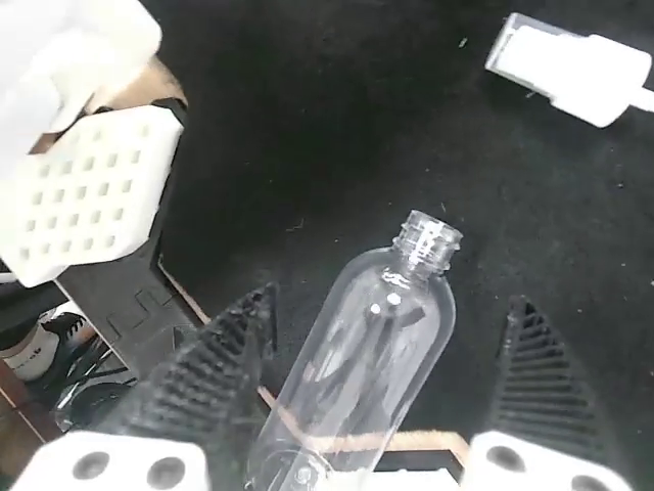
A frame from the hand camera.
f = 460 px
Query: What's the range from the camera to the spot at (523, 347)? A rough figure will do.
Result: Around 100 mm.
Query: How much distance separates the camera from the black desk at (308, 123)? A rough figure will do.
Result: Around 165 mm.
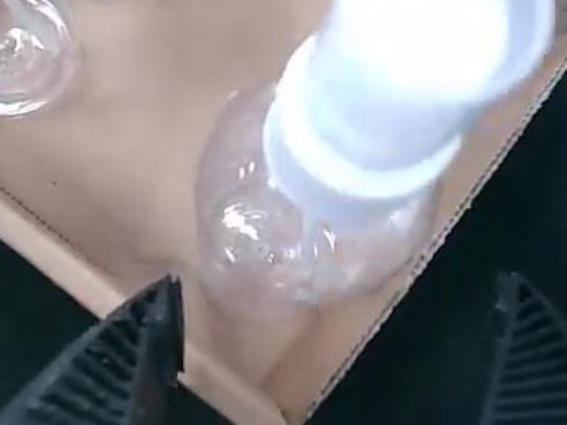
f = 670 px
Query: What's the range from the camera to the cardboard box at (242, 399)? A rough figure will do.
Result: Around 131 mm.
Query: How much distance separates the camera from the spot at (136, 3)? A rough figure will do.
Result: Around 198 mm.
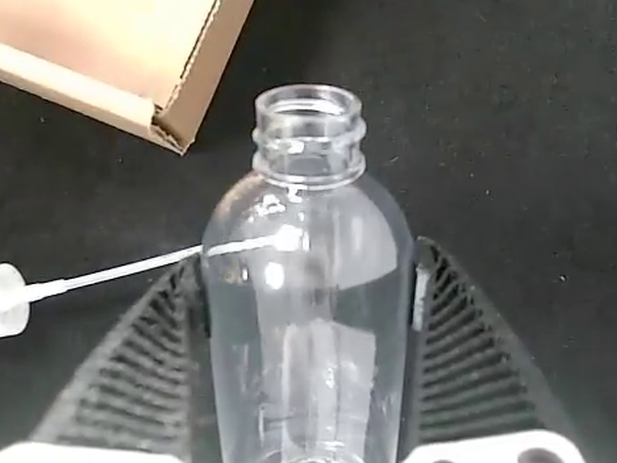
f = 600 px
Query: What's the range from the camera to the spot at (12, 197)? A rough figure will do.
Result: Around 208 mm.
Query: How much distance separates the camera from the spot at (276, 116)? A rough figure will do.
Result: Around 119 mm.
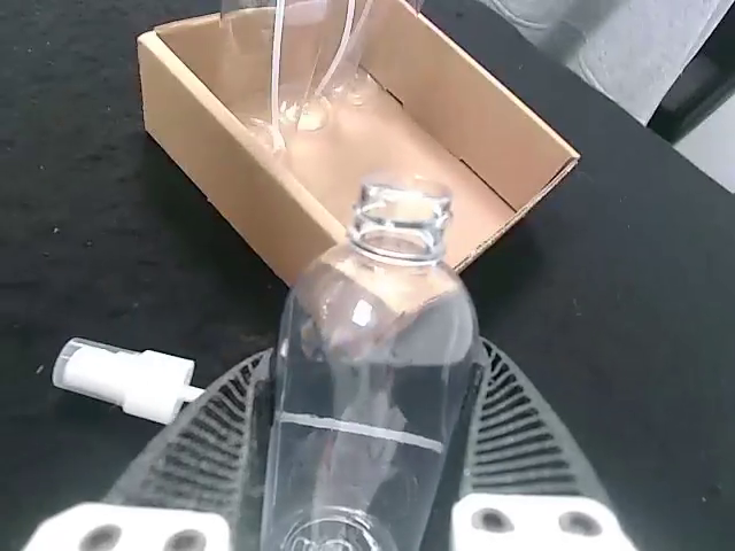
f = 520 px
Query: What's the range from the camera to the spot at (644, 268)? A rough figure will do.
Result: Around 305 mm.
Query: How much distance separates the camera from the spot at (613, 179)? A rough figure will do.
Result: Around 337 mm.
